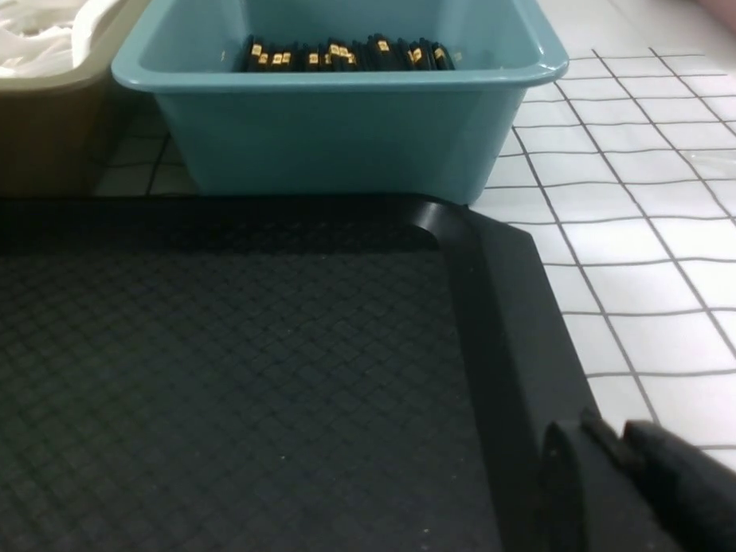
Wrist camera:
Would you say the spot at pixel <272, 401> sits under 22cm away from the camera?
no
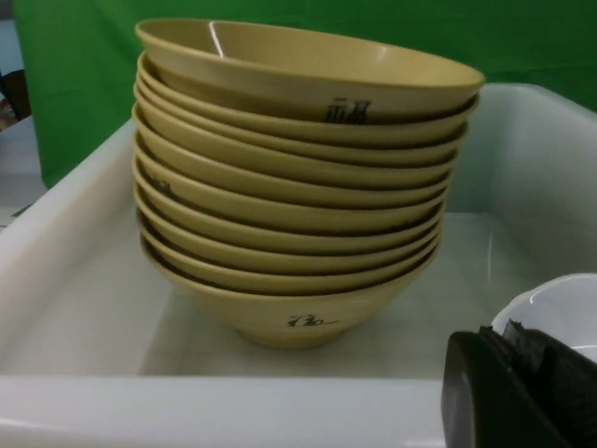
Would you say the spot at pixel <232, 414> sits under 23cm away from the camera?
yes
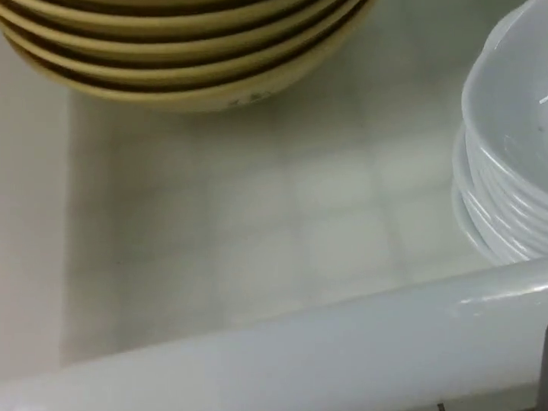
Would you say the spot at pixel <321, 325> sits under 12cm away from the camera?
no
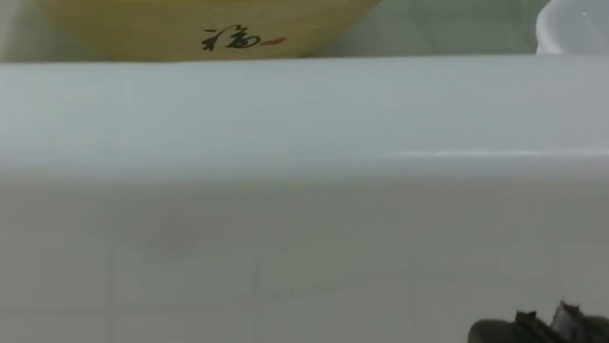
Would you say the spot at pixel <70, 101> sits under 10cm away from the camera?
no
